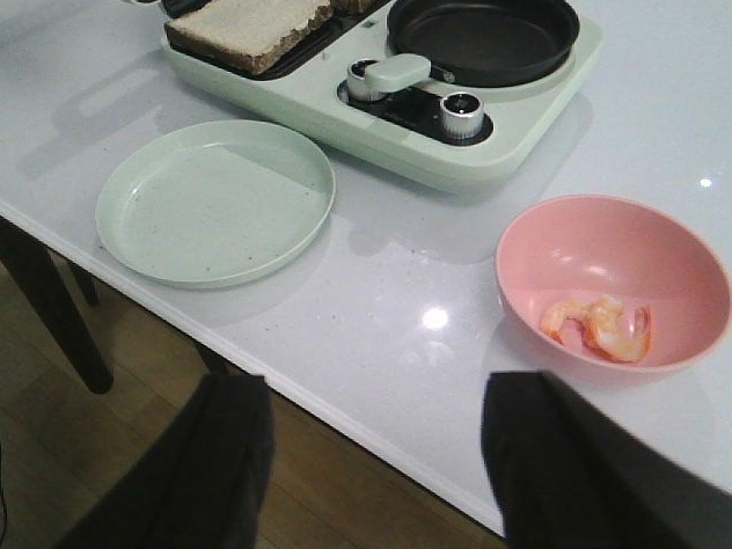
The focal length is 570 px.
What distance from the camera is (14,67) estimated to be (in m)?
0.616

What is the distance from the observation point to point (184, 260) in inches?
16.84

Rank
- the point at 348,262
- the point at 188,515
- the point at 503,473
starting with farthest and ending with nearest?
the point at 348,262 → the point at 503,473 → the point at 188,515

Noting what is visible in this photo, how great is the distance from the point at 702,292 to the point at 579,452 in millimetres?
317

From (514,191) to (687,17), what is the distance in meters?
0.372

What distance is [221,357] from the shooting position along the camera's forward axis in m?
0.388

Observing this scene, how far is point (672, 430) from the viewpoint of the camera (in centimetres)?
34.3

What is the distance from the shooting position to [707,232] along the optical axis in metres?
0.443

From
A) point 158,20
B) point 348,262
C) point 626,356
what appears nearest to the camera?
point 626,356

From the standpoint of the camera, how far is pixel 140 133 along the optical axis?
1.763 feet

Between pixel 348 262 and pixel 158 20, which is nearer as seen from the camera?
pixel 348 262

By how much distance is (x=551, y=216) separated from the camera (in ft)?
1.257

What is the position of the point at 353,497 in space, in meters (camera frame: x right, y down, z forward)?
(-0.023, 0.417, 1.084)

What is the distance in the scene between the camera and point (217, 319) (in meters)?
0.400

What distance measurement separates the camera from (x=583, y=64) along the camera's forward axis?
1.608 feet

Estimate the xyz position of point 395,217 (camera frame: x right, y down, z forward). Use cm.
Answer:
(2.4, -4.6, 45.9)

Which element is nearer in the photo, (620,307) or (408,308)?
(620,307)

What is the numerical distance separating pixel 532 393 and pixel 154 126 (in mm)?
524

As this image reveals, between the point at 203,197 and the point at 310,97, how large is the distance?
0.121 metres

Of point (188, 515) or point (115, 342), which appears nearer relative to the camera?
point (188, 515)

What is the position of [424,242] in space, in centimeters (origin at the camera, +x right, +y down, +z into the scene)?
(4.5, -2.5, 44.1)

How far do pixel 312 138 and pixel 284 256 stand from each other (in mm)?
137

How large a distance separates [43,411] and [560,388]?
1.348 m
